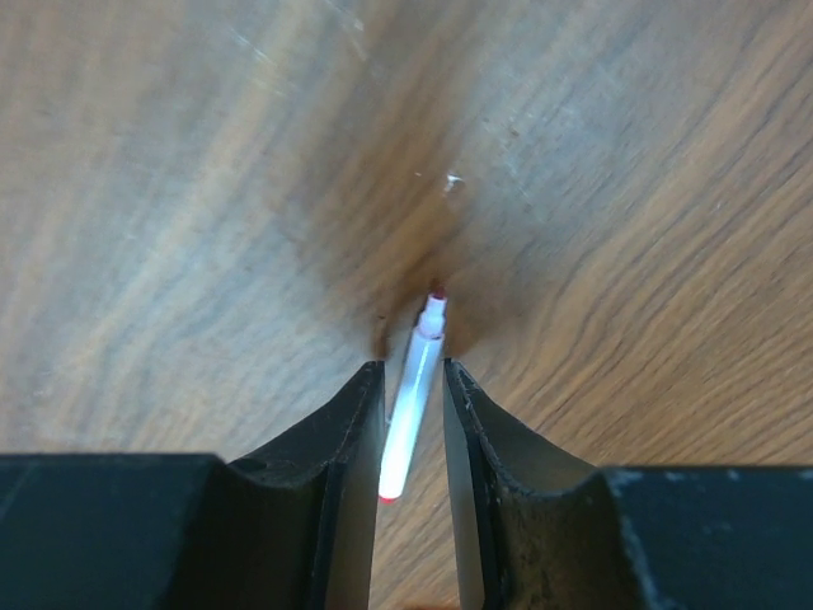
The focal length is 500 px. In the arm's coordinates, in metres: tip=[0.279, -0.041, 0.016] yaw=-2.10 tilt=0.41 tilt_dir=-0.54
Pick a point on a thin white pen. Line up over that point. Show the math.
Thin white pen: pixel (424, 348)
Where the gripper would land: (411, 368)
Gap right in the picture ≈ 0.005 m
Gap up in the picture ≈ 0.006 m
Picture right, in the arm's axes = (cos(yaw), sin(yaw)) = (cos(-2.10), sin(-2.10)) = (-0.505, -0.863)
Picture up, in the arm's axes = (-sin(yaw), cos(yaw)) = (0.863, -0.505)
Move = gap right * picture right + gap up * picture up = 0.005 * (-0.505, -0.863) + 0.006 * (0.863, -0.505) = (0.003, -0.007) m
New position = tip + move = (0.279, -0.041) + (0.003, -0.007) = (0.282, -0.048) m
Length of the move = sqrt(0.003^2 + (-0.007)^2) = 0.008 m
Lined up already (within 0.02 m)? 0.008 < 0.02, so yes
